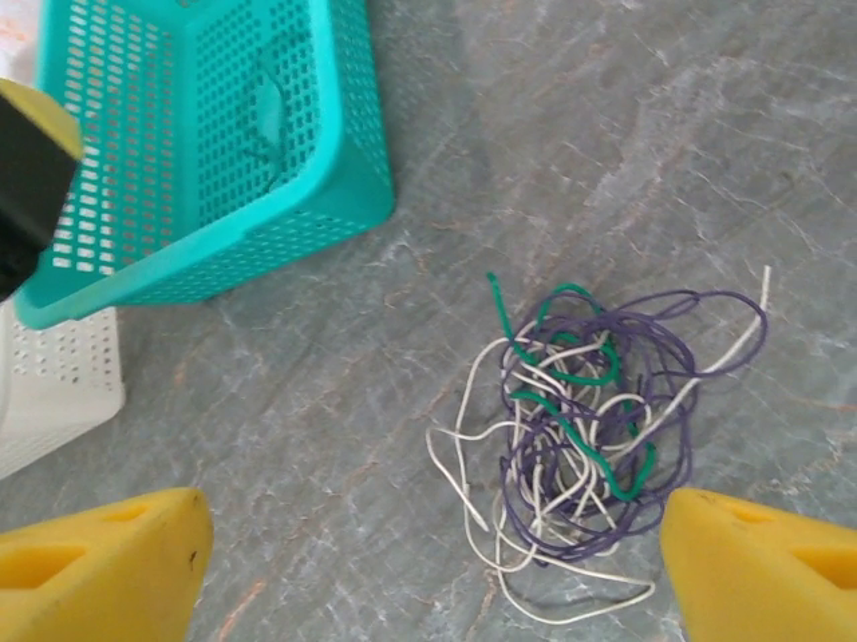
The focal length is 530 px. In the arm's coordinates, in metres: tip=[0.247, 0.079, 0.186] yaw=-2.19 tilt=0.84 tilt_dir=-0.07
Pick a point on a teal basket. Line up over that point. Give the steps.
Teal basket: pixel (202, 256)
Spot straight below the gripper: (625, 468)
Gap right in the image ≈ -0.166 m
Gap up in the image ≈ 0.100 m
Image right, in the arm's axes = (cos(yaw), sin(yaw)) = (cos(-2.19), sin(-2.19)) = (-0.580, -0.814)
Image up, in the arm's axes = (-sin(yaw), cos(yaw)) = (0.814, -0.580)
Move = gap right × image right + gap up × image up = -0.166 × (-0.580, -0.814) + 0.100 × (0.814, -0.580) = (0.178, 0.077) m
New position = tip + move = (0.247, 0.079) + (0.178, 0.077) = (0.425, 0.156) m
Distance to move = √(0.178² + 0.077²) = 0.194 m
Lined up to begin with (within 0.02 m)? 0.194 ≥ 0.02, so no
